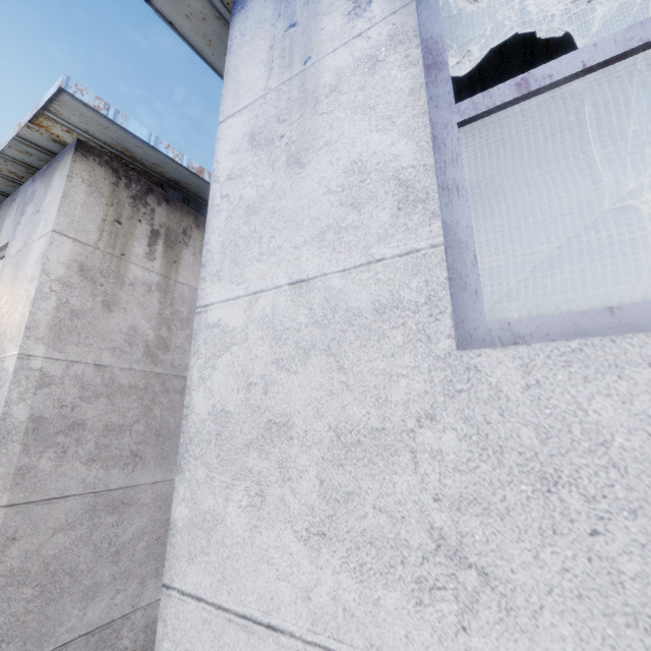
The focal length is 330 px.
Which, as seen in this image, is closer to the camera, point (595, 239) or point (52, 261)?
point (52, 261)

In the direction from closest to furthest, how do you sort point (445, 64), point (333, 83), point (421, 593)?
point (421, 593) < point (445, 64) < point (333, 83)

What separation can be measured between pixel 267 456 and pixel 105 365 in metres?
3.38

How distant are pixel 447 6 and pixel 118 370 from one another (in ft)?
16.3

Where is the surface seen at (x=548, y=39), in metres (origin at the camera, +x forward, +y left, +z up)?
(3.10, -2.13, 2.73)

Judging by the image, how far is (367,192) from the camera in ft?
4.83

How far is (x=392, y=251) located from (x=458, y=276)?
10.9 inches

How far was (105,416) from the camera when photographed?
12.3 feet

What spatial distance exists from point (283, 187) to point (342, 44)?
2.91ft

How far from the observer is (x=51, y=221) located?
3.66 m

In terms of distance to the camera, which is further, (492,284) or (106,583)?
(492,284)

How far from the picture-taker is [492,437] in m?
0.99

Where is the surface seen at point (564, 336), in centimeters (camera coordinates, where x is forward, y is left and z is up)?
(102, -74, -3)

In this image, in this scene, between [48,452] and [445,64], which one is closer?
[445,64]

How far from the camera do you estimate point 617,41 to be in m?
1.15

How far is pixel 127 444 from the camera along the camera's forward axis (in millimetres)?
3924

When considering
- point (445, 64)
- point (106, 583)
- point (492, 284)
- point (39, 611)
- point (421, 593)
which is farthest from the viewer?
point (492, 284)

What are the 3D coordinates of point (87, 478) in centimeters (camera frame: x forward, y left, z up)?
(353, 257, -166)

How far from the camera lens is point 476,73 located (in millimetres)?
3408

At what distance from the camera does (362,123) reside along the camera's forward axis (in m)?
1.59

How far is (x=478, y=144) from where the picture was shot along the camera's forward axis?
4.43m

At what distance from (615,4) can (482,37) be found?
109cm

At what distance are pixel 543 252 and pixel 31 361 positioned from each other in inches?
399
